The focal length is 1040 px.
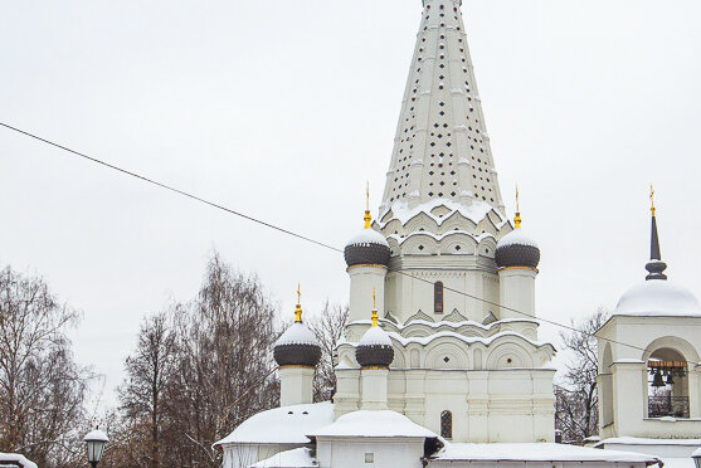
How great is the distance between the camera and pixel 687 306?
107ft

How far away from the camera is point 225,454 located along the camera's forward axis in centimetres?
3120

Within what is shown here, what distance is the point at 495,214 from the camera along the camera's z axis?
37.2m

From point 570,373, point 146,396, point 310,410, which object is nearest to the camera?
point 310,410

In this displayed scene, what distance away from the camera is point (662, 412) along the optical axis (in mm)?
37469

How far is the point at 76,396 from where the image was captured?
34.9 m

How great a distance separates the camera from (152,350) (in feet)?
132

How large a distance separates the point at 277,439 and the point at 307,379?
200 inches

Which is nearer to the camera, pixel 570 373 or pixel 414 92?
pixel 414 92

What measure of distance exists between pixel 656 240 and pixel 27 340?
20.7 meters

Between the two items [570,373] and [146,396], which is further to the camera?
[570,373]

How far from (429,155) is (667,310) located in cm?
1037

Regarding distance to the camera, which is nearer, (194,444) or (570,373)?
(194,444)

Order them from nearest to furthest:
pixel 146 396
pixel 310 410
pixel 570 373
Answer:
pixel 310 410 → pixel 146 396 → pixel 570 373

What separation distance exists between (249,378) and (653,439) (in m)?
15.3

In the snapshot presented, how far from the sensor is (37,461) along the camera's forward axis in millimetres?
31201

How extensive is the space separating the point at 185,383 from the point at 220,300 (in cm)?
339

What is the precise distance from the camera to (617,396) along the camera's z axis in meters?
31.7

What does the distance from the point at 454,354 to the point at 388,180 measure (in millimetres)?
8246

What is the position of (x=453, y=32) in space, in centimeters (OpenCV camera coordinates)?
(394, -763, 3948)

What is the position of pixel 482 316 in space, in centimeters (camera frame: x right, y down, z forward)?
(455, 284, 3541)

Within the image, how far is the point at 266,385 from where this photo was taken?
41081 millimetres

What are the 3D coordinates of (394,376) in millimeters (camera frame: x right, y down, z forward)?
(1436, 4606, 33343)
